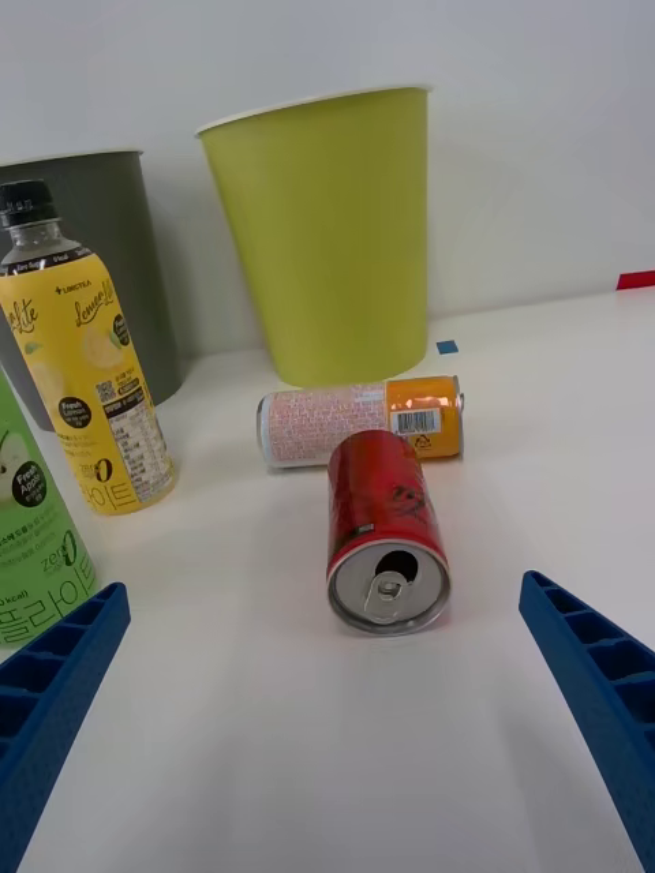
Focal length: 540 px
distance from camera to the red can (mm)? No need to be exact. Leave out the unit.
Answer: 219
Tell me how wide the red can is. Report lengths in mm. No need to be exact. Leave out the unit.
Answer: 47
